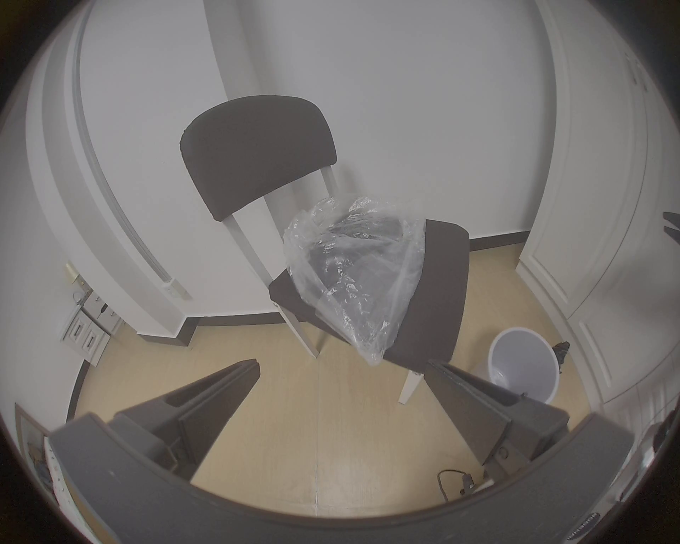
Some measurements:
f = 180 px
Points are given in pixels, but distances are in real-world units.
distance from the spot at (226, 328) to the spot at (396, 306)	977 mm
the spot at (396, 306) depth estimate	243 mm
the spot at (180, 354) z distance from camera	784 mm
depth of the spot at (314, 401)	565 mm
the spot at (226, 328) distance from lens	880 mm
